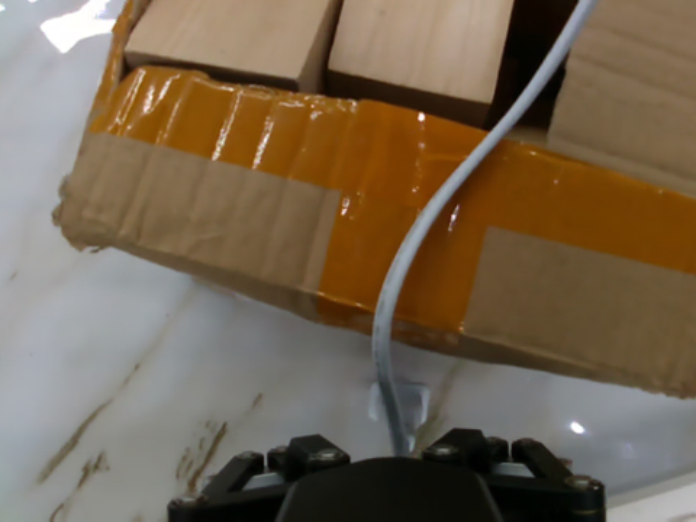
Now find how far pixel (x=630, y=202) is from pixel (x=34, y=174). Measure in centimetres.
About 30.7cm.
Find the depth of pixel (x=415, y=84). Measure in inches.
Depth: 9.0in.
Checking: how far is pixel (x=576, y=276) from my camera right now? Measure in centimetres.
The camera is 18.6cm from pixel (x=576, y=276).
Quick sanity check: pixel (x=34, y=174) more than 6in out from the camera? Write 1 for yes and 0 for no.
1
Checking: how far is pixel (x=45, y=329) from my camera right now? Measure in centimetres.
About 34.4cm.
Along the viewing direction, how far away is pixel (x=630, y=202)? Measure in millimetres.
Roughly 183mm.
